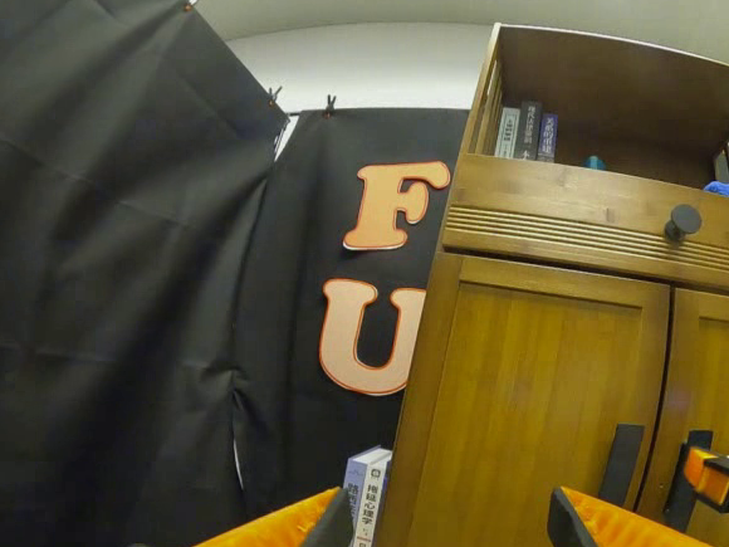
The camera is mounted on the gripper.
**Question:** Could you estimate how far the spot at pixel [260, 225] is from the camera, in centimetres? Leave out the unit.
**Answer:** 117.3

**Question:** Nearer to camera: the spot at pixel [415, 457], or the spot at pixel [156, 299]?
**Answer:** spot at pixel [415, 457]

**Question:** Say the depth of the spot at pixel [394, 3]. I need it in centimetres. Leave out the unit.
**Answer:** 206.5

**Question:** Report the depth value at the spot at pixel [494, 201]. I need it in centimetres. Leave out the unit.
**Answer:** 46.9

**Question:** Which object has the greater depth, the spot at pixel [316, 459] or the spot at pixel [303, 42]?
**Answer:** spot at pixel [303, 42]

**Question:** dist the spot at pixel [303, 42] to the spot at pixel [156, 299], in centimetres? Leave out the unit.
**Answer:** 225.9

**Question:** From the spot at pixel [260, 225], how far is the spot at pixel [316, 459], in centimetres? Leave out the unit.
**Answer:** 77.1

